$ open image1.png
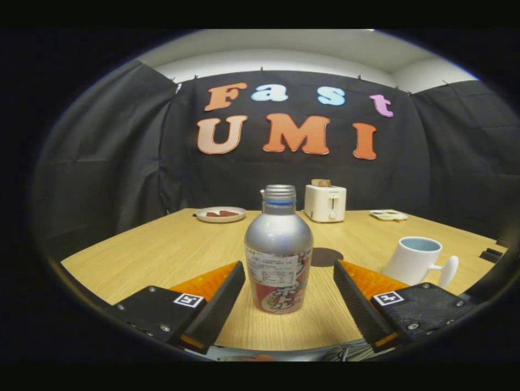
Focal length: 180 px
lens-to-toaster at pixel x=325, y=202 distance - 57.8 cm
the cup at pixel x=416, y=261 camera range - 13.3 cm
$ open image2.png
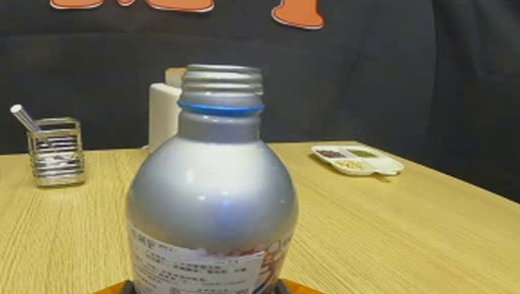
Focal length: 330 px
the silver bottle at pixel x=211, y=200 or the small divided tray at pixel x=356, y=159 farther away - the small divided tray
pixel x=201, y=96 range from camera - 10.3 cm
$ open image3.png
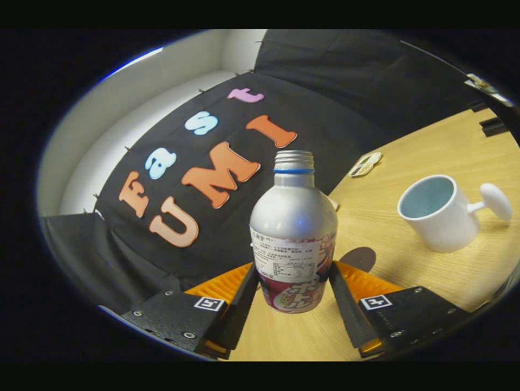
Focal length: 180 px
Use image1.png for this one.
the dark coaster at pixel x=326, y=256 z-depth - 32.1 cm
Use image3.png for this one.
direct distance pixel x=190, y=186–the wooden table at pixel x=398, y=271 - 76.2 cm
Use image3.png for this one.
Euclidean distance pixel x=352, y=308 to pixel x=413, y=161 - 38.2 cm
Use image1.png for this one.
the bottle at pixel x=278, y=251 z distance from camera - 14.5 cm
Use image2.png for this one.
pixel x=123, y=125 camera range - 60.6 cm
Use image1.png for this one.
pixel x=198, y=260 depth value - 30.8 cm
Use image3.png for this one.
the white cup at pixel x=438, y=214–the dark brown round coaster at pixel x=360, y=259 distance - 18.4 cm
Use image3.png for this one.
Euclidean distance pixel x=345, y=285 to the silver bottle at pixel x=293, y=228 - 5.5 cm
